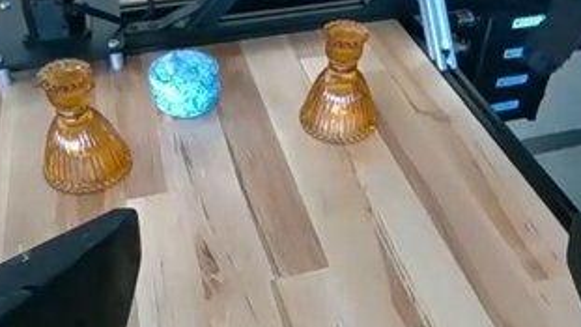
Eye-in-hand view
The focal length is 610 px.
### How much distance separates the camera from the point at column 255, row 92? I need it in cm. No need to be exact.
58 cm

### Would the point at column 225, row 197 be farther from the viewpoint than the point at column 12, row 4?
no

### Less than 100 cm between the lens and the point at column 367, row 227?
yes

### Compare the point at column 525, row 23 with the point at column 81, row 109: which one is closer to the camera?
the point at column 81, row 109

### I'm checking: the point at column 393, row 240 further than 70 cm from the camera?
no

